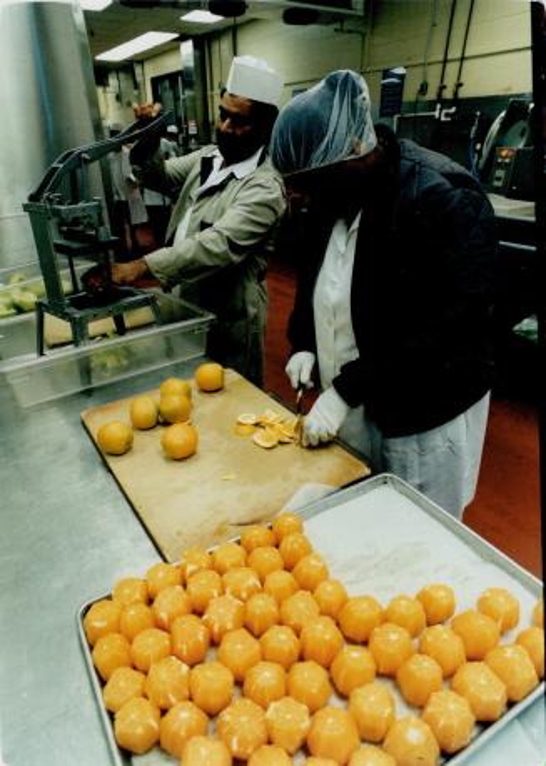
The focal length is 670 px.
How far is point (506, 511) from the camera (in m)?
2.388
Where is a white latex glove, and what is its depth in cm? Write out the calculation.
Pixel: (324, 418)
Opposite edges: (308, 446), (338, 394)
Apparent span = sqrt((338 - 308)**2 + (446 - 394)**2) = 60 px
Actual span ~ 12.8 cm
Distance = focal length * actual span / apparent span = 670 * 12.8 / 60 = 142.9 cm
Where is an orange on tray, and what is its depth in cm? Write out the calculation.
Pixel: (449, 720)
Opposite edges: (439, 691), (460, 748)
Apparent span = sqrt((460 - 439)**2 + (748 - 691)**2) = 61 px
Actual span ~ 8.0 cm
Distance = focal length * actual span / apparent span = 670 * 8.0 / 61 = 87.9 cm
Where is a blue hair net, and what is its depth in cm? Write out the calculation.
Pixel: (324, 124)
Opposite edges: (274, 162), (368, 92)
Apparent span = sqrt((368 - 274)**2 + (162 - 92)**2) = 117 px
Actual span ~ 23.1 cm
Distance = focal length * actual span / apparent span = 670 * 23.1 / 117 = 132.3 cm
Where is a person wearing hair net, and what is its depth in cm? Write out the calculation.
Pixel: (388, 291)
Opposite edges: (341, 74), (455, 514)
Apparent span = sqrt((455 - 341)**2 + (514 - 74)**2) = 455 px
Actual span ~ 98.6 cm
Distance = focal length * actual span / apparent span = 670 * 98.6 / 455 = 145.2 cm
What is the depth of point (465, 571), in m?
1.119
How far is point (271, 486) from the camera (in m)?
1.337
